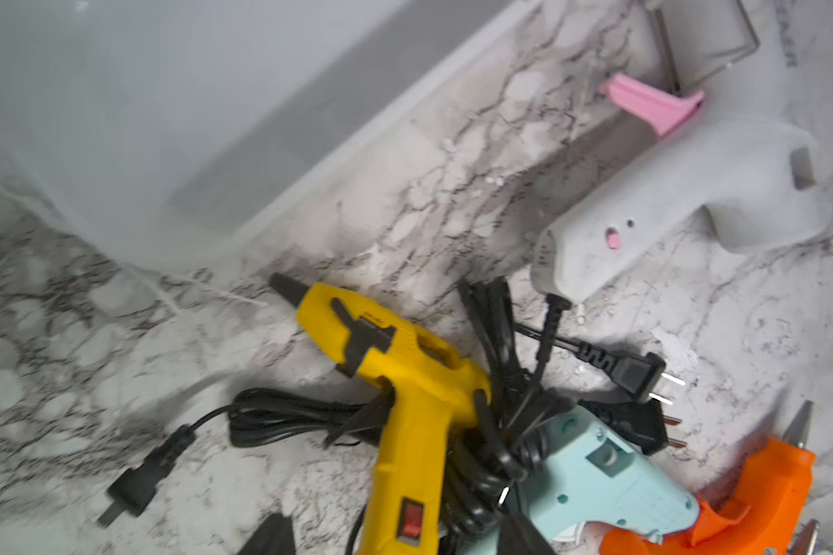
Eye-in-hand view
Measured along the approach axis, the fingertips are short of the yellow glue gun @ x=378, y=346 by 90 mm.
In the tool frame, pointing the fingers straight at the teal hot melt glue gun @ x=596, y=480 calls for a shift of 106 mm right and 69 mm down.
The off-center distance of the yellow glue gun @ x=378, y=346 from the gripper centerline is 4 mm left.
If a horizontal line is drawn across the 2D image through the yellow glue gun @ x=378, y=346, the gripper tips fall below it.
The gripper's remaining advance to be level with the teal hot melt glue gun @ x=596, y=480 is 75 mm.
